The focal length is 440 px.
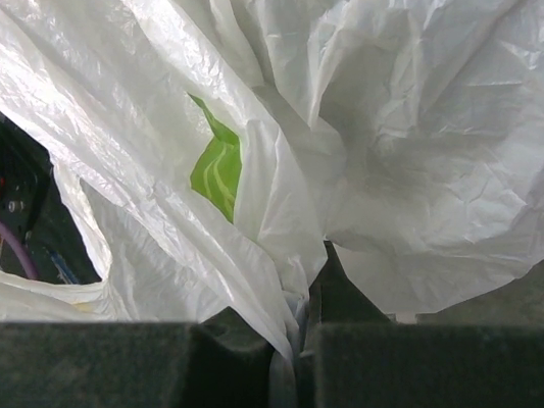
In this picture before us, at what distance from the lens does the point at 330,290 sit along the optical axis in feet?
0.314

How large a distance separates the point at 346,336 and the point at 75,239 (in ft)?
1.218

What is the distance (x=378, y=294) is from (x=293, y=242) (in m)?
0.058

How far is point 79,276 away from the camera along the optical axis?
1.191 feet

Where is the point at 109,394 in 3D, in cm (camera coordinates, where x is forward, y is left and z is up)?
(3.2, 1.1, -1.3)

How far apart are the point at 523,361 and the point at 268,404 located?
0.035m

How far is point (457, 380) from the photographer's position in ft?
0.096

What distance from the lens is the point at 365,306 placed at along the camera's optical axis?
86mm

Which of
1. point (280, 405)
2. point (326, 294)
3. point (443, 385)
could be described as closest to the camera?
point (443, 385)

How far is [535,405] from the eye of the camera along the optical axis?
0.028 m

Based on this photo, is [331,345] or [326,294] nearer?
[331,345]

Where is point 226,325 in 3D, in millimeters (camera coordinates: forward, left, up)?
(79, 8, -21)

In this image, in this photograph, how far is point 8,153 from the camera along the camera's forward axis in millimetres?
437

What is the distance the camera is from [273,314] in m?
0.083

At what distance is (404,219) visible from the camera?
130 mm

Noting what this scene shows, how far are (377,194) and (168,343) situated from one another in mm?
108

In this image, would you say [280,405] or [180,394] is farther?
[280,405]
